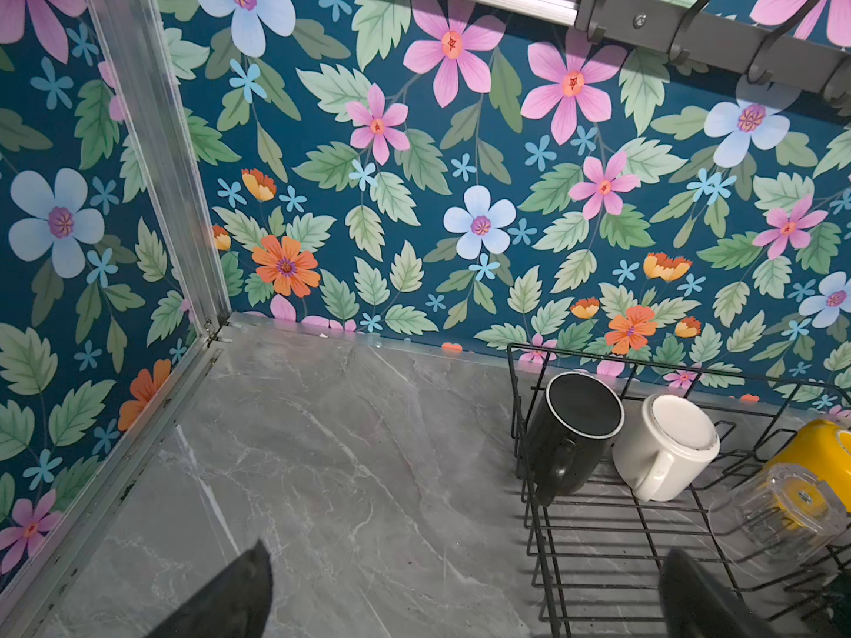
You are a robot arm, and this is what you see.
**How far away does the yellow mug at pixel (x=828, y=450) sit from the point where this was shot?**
40.8 centimeters.

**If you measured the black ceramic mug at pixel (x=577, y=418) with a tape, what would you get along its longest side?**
Best guess, 11.8 centimeters.

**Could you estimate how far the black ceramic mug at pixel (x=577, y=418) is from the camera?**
37.4 centimeters from the camera.

